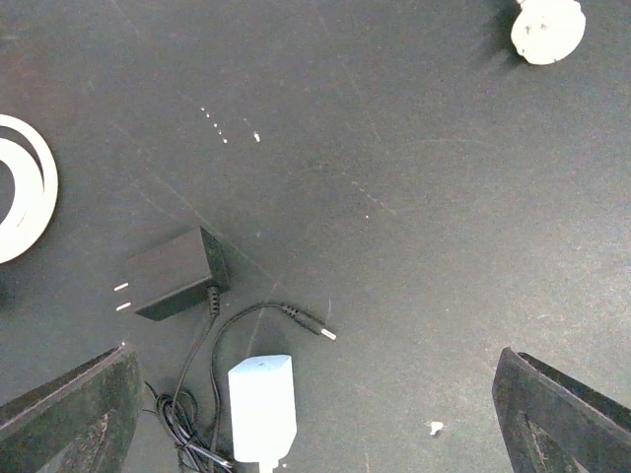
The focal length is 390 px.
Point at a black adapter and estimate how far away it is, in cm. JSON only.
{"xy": [172, 275], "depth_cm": 20.7}
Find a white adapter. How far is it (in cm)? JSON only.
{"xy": [261, 379], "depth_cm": 18.6}
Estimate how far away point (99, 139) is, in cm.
25.4
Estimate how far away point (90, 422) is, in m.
0.07
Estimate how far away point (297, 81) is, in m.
0.24
